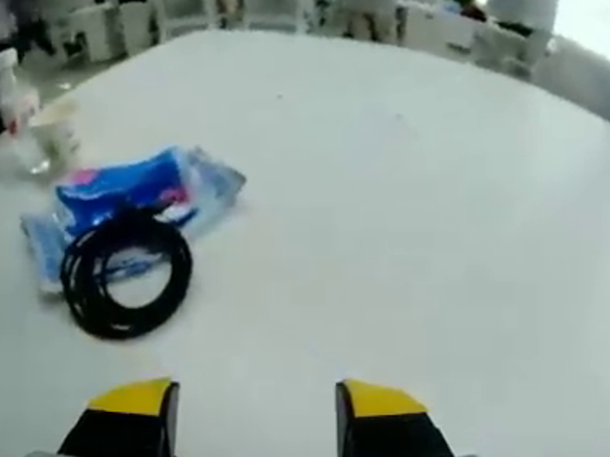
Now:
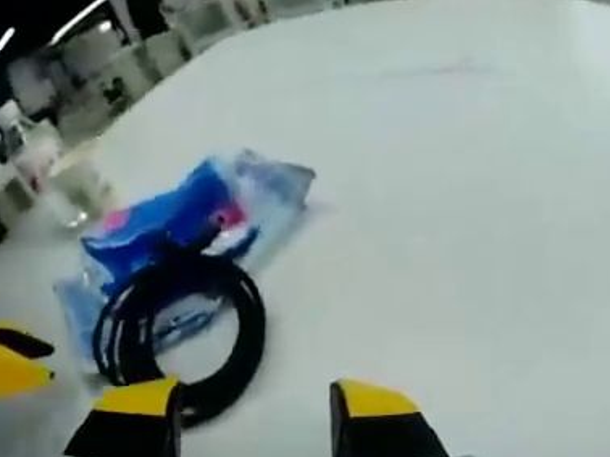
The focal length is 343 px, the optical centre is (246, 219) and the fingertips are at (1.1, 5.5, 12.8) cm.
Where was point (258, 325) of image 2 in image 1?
[185, 276]
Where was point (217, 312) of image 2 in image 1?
[156, 263]
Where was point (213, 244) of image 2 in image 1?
[163, 213]
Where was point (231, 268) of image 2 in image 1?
[173, 234]
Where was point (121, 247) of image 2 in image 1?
[89, 200]
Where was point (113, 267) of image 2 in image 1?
[78, 213]
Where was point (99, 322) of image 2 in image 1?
[64, 255]
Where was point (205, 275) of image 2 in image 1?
[152, 234]
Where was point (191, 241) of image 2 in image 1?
[146, 207]
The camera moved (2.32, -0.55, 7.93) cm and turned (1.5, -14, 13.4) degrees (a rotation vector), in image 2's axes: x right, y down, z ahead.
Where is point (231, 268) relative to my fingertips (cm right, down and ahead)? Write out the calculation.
Same point in image 1: (173, 234)
Lens distortion: small
Corrected for the turn = (173, 234) rotated by (-1.5, 14, -13.4) degrees = (263, 249)
Disparity in x = 263 − 231 = 32 px
Pixels from centre = 263 − 246 = 17 px
Depth = (focal length × move right − pixels from centre × move ahead) ÷ disparity = (343 × 2.32 − 17 × 7.93) ÷ 32 = (795.76 − 134.81) ÷ 32 = 660.95 ÷ 32 = 20.7 cm
Right of the camera = (x − centre x) × depth ÷ focal length = (231 − 246) × 20.7 ÷ 343 = -0.9 cm
Down from the camera = (y − centre y) × depth ÷ focal length = (268 − 219) × 20.7 ÷ 343 = 3.0 cm
From the fingertips = (right, down, depth) − fingertips = (-0.9, 3.0, 20.7) − (1.1, 5.5, 12.8) = (-2.0, -2.5, 7.9) cm
Between the fingers? no
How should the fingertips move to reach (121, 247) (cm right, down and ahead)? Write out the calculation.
Same point in image 1: (89, 200)
Lens distortion: too large to triangulate
Estimated depth ≈ 25.0 cm
Right of the camera ≈ -9.6 cm
Down from the camera ≈ 2.2 cm
From the fingertips = (right, down, depth) − fingertips = (-9.6, 2.2, 25.0) − (1.1, 5.5, 12.8) = (-10.7, -3.3, 12.2) cm
Between the fingers? no
